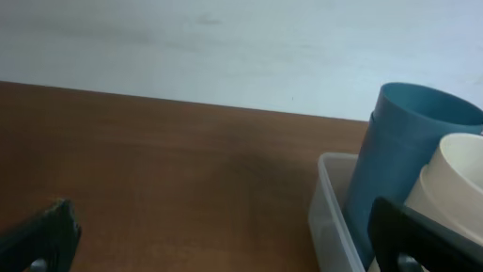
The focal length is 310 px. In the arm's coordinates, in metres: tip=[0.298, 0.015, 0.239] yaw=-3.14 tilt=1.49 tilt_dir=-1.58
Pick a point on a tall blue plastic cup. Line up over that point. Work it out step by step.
Tall blue plastic cup: at (385, 174)
Going straight down, the gripper lands: below the image
Gap right in the image ≈ 0.171 m
Gap up in the image ≈ 0.157 m
Image right, in the arm's axes = (cos(yaw), sin(yaw)) = (cos(-3.14), sin(-3.14)) = (-1.000, -0.002)
Image up, in the arm's axes = (-sin(yaw), cos(yaw)) = (0.002, -1.000)
Move = gap right * image right + gap up * image up = 0.171 * (-1.000, -0.002) + 0.157 * (0.002, -1.000) = (-0.171, -0.157) m
Goal = tip + move = (0.298, 0.015) + (-0.171, -0.157) = (0.127, -0.142) m
Distance to move = sqrt((-0.171)^2 + (-0.157)^2) = 0.232 m
Already lined up (within 0.02 m)? 0.232 >= 0.02, so no
